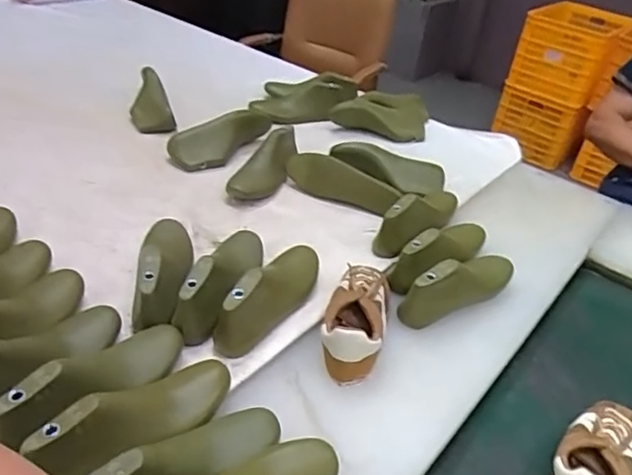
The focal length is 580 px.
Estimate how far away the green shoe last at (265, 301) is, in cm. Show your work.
Edges: (213, 342), (316, 252)
Real size ≈ 19.5 cm
Size in pixels = √((316 - 213)² + (342 - 252)²) = 137 px
Depth = focal length × real size / size in pixels = 580 × 19.5 / 137 = 82.6 cm
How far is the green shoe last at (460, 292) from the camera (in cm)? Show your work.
Edges: (397, 312), (511, 261)
Real size ≈ 19.4 cm
Size in pixels = √((511 - 397)² + (312 - 261)²) = 125 px
Depth = focal length × real size / size in pixels = 580 × 19.4 / 125 = 90.0 cm
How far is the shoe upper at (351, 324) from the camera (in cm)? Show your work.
Edges: (367, 265), (340, 384)
Real size ≈ 16.9 cm
Size in pixels = √((367 - 340)² + (384 - 265)²) = 122 px
Depth = focal length × real size / size in pixels = 580 × 16.9 / 122 = 80.3 cm
